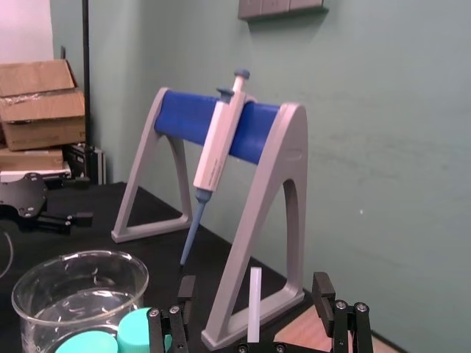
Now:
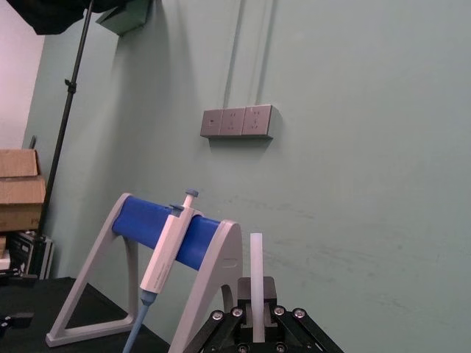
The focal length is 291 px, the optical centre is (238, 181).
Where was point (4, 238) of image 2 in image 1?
[60, 151]
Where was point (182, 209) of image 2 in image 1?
[231, 94]
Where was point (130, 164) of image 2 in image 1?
[163, 64]
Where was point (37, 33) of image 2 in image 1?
out of view
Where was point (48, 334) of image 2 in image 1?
[112, 232]
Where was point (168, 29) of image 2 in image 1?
out of view
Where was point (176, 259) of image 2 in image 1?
[229, 153]
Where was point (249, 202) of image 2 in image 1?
[298, 94]
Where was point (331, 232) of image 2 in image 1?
[399, 121]
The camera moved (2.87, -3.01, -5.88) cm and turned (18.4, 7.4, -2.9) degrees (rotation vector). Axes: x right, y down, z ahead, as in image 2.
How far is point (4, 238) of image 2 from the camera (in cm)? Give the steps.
In image 1: (60, 151)
Lens distortion: small
Corrected for the turn = (60, 151) rotated by (-18.4, -7.4, 2.9) degrees = (0, 236)
Parallax in x = 0 − 4 = -4 px, too small to triangulate
Depth ≈ 156.6 cm
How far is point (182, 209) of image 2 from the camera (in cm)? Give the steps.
In image 1: (231, 94)
Lens distortion: small
Corrected for the turn = (231, 94) rotated by (-18.4, -7.4, 2.9) degrees = (196, 188)
Parallax in y = 188 − 209 = -21 px
Pixels from centre = 188 − 181 = 7 px
Depth = (focal length × move down − pixels from centre × move ahead) ÷ parallax = (291 × (-3.01) − 7 × (-5.88)) ÷ (-21) = (-875.91 − (-41.16)) ÷ (-21) = -834.75 ÷ (-21) = 39.8 cm
